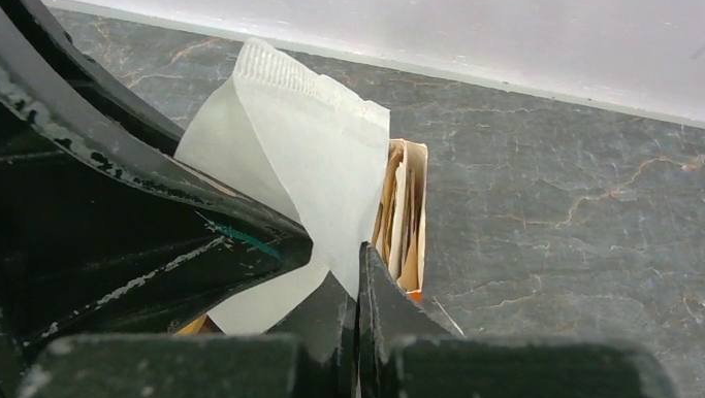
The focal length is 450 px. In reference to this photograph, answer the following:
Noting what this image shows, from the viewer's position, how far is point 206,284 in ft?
0.407

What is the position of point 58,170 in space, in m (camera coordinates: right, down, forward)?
(-0.055, -0.005, 0.085)

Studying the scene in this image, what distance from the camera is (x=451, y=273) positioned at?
0.461 m

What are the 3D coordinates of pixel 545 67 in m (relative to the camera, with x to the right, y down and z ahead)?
(0.243, -0.165, 0.555)

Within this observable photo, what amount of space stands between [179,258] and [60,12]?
771 mm

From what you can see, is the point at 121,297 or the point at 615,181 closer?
the point at 121,297

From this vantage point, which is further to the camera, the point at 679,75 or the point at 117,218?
the point at 679,75

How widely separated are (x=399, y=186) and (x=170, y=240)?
0.269 m

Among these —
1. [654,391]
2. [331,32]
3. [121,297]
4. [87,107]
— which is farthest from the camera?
[331,32]

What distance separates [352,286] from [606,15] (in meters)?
0.509

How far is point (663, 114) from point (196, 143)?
600mm

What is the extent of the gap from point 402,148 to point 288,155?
263 millimetres

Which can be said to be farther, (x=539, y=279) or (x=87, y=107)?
(x=539, y=279)

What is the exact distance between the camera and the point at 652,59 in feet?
1.635

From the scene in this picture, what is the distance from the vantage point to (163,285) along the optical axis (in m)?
0.117

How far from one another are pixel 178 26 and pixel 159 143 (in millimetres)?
633

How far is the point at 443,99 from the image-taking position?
22.41 inches

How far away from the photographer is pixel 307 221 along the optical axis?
128mm

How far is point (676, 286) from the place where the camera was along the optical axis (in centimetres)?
43.9

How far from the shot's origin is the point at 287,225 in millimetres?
128

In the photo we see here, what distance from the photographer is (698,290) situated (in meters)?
0.435

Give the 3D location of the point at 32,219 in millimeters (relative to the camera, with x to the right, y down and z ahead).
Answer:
(-63, 4, 89)

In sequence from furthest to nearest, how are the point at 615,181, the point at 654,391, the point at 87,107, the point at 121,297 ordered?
the point at 615,181 → the point at 121,297 → the point at 87,107 → the point at 654,391
